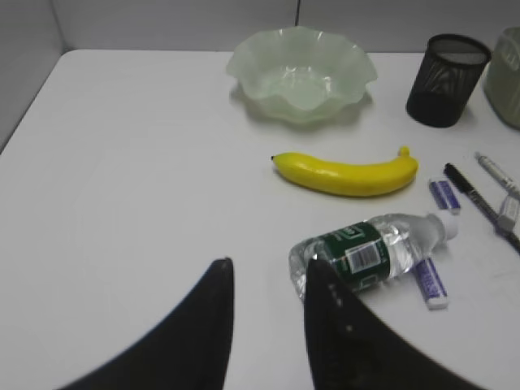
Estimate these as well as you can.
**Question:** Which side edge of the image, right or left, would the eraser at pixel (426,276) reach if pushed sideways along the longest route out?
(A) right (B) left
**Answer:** B

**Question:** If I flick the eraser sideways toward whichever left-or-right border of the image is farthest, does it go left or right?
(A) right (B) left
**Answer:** B

